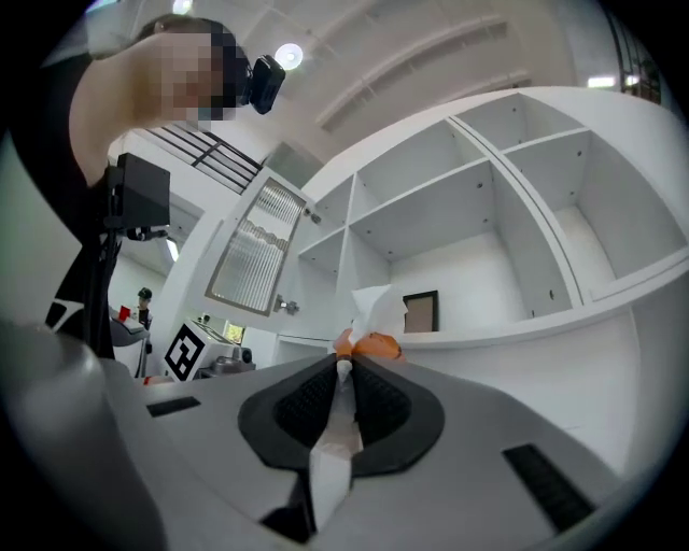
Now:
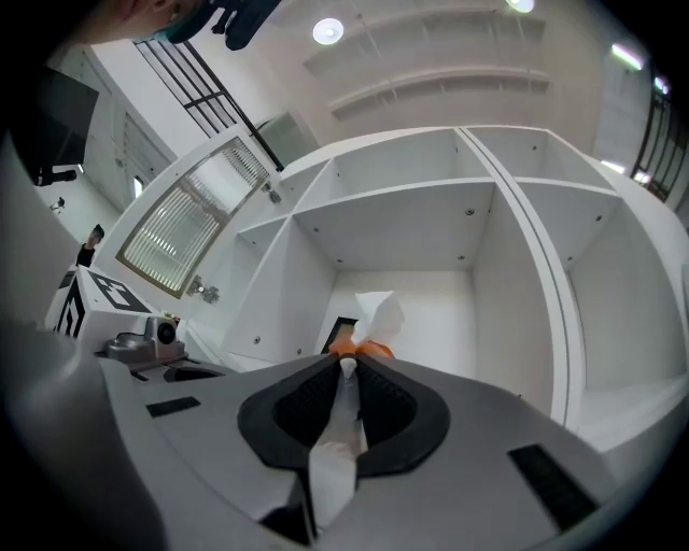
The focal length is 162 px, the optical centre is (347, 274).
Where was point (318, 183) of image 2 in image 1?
[354, 198]
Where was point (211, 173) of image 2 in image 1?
[262, 212]
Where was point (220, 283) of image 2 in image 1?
[296, 297]
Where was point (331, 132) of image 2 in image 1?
[329, 148]
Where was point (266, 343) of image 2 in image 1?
hidden
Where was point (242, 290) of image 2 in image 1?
[313, 299]
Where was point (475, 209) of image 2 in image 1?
[482, 181]
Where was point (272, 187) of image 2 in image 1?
[311, 211]
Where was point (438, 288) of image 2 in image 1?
[475, 251]
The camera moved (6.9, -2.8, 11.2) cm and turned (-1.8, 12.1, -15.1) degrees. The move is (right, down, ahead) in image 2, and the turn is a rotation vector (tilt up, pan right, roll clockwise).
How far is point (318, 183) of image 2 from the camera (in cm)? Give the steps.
Same point in image 1: (354, 198)
Lens distortion: too large to triangulate
Estimated depth ≈ 42.9 cm
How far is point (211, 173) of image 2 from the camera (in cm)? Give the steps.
Same point in image 1: (262, 212)
Lens distortion: too large to triangulate
Estimated depth ≈ 38.3 cm
